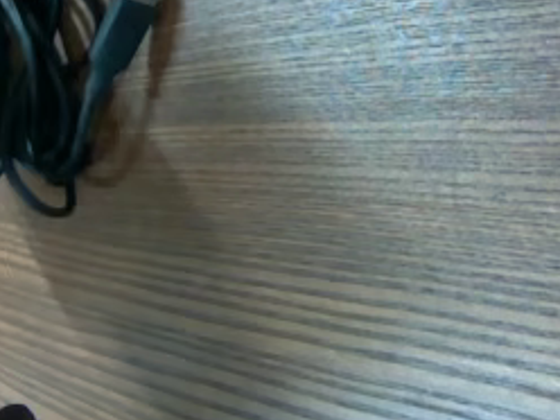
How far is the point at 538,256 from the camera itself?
0.552 feet

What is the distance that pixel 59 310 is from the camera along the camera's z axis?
34.0 centimetres

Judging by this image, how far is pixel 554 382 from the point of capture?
173mm

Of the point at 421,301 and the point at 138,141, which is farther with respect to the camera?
the point at 138,141

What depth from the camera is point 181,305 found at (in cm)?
27.1

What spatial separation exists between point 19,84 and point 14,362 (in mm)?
161

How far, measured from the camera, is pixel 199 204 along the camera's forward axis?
251 millimetres

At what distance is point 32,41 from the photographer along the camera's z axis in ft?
0.915

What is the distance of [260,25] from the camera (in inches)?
8.39

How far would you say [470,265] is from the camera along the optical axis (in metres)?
0.182

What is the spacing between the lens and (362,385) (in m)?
0.217

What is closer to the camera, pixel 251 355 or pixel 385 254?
pixel 385 254

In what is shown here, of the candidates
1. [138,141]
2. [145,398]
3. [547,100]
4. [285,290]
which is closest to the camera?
[547,100]

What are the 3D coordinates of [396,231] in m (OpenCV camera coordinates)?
(0.031, 0.006, 0.195)

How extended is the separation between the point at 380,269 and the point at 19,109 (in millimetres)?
170

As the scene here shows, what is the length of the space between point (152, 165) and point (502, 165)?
13.7 cm

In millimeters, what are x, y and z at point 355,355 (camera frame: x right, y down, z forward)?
(23, 43, 216)

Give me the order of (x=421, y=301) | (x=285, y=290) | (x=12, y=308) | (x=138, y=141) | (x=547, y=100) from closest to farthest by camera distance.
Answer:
(x=547, y=100) → (x=421, y=301) → (x=285, y=290) → (x=138, y=141) → (x=12, y=308)

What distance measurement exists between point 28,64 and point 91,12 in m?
0.035

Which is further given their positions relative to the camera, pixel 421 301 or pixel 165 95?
pixel 165 95

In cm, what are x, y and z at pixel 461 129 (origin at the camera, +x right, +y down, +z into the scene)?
(4.4, -1.9, 17.4)

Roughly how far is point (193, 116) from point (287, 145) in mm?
43
